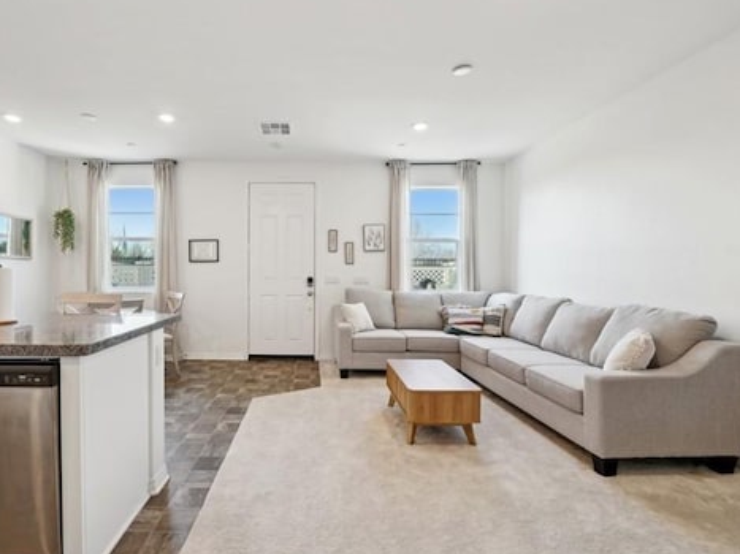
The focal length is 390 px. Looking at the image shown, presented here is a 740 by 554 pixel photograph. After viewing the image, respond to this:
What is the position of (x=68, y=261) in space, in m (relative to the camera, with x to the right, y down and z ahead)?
(-4.13, -0.21, 4.85)

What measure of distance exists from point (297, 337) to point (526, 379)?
302 cm

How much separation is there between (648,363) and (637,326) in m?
0.36

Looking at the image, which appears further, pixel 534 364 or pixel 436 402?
pixel 534 364

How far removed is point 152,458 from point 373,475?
125 centimetres

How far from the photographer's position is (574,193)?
169 inches

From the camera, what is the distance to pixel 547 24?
8.01ft

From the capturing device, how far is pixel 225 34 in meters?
2.28

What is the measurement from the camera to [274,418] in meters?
3.18

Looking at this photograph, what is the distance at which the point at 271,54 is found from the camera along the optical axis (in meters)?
2.55

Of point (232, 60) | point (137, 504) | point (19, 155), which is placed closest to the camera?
point (137, 504)

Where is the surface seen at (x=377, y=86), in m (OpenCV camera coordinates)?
(0.04, -1.52, 3.11)

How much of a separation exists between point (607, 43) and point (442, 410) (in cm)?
263

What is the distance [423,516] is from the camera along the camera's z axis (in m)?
2.03

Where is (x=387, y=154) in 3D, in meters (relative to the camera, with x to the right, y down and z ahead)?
(0.18, -1.58, 5.07)

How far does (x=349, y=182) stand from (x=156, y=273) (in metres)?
2.88

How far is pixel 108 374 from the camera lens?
156 centimetres

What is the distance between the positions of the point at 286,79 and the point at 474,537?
308 cm

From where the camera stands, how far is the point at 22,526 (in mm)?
1376

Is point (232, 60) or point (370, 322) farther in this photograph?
point (370, 322)

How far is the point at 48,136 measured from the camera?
387cm

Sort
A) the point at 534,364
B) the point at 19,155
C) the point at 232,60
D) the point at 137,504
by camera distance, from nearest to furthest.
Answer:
the point at 137,504 → the point at 232,60 → the point at 534,364 → the point at 19,155

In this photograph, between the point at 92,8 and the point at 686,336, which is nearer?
the point at 92,8
